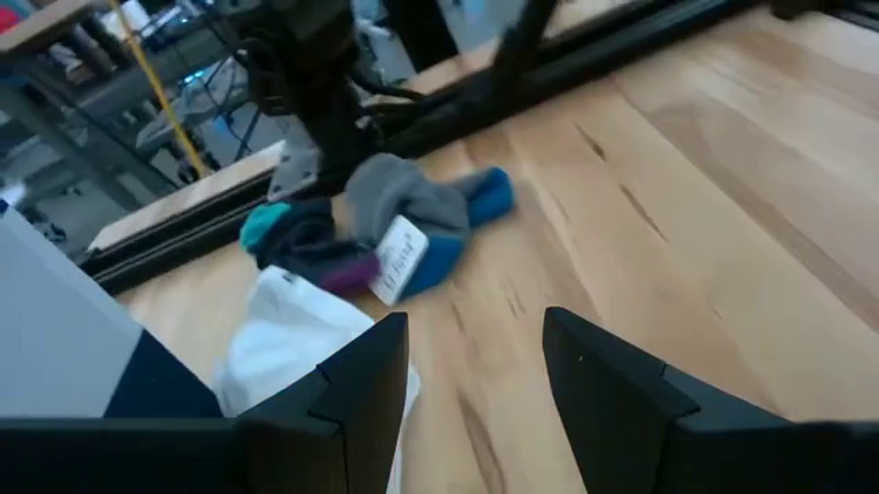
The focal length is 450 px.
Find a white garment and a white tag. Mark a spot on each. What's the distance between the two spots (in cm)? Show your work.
White garment: at (304, 323), depth ≈ 23.7 cm
White tag: at (401, 247), depth ≈ 27.4 cm
Difference in the image plane ≈ 6.3 cm
Depth difference = 27.4 − 23.7 = 3.7 cm
Total distance = √(difference in the image plane² + depth difference²) = √(6.3² + 3.7²) = 7.3 cm
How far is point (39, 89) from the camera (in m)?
1.911
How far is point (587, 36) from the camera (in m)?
0.383
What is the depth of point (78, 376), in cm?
15.6
